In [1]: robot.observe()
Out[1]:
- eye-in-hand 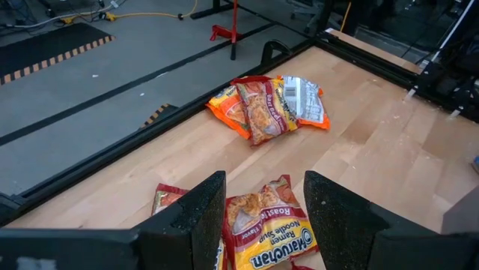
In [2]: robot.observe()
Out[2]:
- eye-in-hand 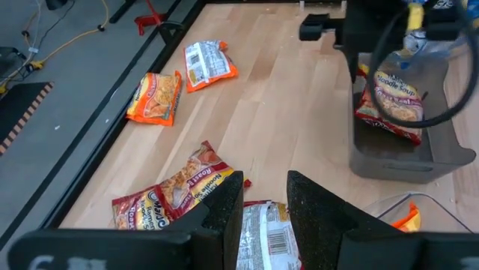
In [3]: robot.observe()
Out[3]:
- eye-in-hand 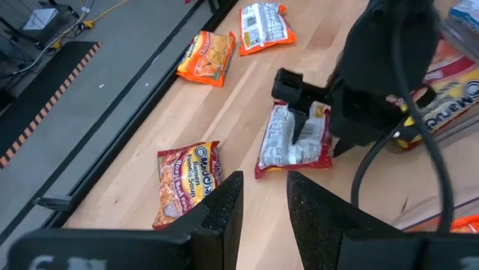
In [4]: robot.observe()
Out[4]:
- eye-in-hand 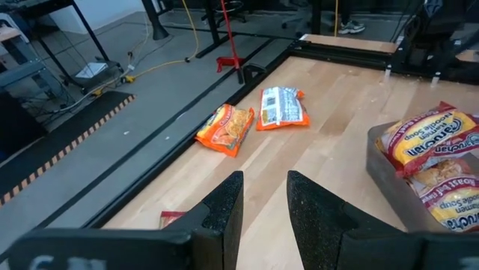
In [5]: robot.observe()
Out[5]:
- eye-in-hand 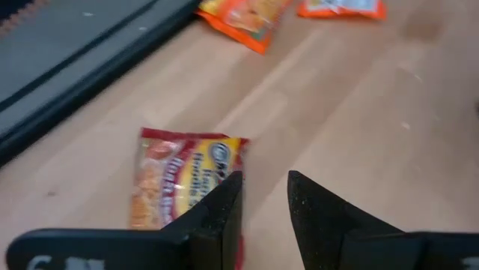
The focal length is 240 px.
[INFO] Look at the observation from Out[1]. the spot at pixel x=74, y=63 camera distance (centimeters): 194
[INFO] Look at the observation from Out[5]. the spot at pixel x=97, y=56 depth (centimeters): 33
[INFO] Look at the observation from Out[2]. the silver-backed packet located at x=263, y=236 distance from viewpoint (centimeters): 32
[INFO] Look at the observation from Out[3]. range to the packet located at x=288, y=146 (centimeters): 34
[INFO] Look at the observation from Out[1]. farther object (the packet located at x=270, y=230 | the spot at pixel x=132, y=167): spot at pixel x=132, y=167
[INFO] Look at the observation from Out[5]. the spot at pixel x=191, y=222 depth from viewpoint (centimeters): 6
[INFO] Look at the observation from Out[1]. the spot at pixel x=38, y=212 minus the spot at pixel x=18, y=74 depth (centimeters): -145
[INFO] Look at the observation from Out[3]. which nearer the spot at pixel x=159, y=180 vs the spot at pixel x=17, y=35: spot at pixel x=159, y=180
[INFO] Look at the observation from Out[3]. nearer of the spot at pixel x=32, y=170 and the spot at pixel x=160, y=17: spot at pixel x=32, y=170
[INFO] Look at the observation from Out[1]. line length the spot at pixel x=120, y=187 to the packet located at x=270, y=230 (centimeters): 23
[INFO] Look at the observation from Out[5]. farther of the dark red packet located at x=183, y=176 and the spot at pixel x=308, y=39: spot at pixel x=308, y=39
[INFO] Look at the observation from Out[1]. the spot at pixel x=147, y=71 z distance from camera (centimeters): 197
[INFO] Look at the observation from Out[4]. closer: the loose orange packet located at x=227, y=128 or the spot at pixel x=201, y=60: loose orange packet located at x=227, y=128
